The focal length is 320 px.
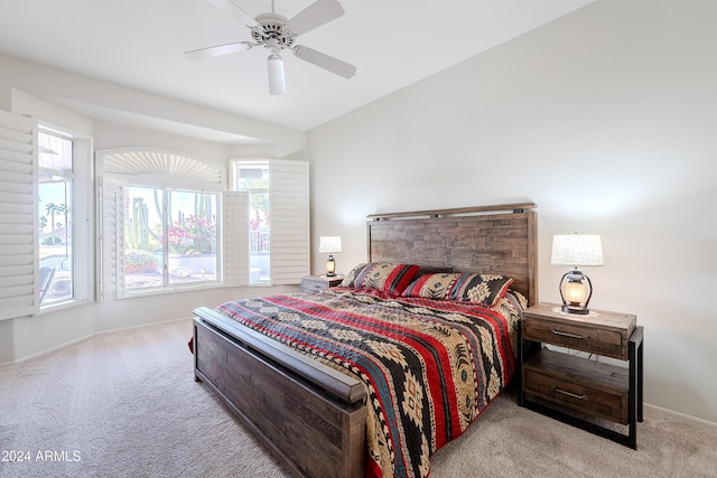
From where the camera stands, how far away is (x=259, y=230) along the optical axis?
5.26 metres

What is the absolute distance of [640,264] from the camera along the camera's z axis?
2287mm

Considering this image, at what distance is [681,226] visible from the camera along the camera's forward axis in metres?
2.12

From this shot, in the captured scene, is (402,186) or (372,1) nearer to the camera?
(372,1)

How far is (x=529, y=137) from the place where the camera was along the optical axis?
2818 millimetres

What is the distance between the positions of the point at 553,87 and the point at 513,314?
1.92 meters

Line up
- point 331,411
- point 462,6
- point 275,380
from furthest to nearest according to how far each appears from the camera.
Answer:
point 462,6 → point 275,380 → point 331,411

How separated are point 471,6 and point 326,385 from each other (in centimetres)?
288

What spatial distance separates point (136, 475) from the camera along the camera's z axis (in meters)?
1.68

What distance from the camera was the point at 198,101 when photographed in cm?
416

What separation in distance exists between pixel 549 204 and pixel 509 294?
847mm

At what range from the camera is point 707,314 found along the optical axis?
205cm

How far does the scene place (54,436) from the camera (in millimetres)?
2020

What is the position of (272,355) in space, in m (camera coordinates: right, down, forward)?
(-0.46, 0.63, 1.70)

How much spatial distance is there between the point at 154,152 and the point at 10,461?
12.5ft

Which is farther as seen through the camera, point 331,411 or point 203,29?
point 203,29

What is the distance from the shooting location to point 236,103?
424 centimetres

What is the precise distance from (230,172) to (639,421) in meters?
5.56

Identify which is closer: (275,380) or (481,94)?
(275,380)

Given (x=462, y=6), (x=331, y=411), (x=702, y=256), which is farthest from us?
(x=462, y=6)

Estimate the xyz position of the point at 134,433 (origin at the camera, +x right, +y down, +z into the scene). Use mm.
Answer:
(-1436, 1252, 2035)

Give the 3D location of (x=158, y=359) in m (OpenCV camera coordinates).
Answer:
(-2.05, 1.24, 3.24)

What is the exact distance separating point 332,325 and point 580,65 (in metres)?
2.79
